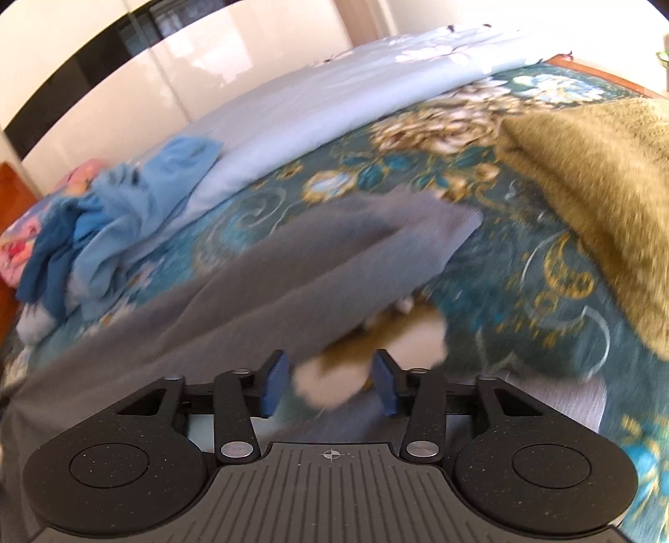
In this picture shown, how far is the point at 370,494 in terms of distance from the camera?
4.5cm

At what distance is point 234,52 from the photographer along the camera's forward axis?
1290mm

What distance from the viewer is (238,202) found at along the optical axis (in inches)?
17.18

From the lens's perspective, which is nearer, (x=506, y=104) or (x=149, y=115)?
(x=506, y=104)

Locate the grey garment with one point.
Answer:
(293, 267)

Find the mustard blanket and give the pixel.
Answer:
(594, 184)

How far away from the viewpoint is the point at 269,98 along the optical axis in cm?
65.0

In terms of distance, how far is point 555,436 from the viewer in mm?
52

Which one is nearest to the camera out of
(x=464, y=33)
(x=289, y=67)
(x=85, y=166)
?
(x=464, y=33)

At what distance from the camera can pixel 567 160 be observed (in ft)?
0.460

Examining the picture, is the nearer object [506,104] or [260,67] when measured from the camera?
[506,104]

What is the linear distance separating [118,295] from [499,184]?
0.526 metres

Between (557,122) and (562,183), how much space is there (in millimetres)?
48

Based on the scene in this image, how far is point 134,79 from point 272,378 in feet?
6.143

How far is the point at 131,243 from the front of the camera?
374mm

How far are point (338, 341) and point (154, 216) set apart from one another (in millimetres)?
340

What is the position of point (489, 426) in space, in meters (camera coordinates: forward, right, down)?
(0.061, 0.037, 0.033)

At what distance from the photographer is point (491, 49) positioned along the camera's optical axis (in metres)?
0.444

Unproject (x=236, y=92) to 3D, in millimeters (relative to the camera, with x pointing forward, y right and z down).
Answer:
(1447, -528, -1074)
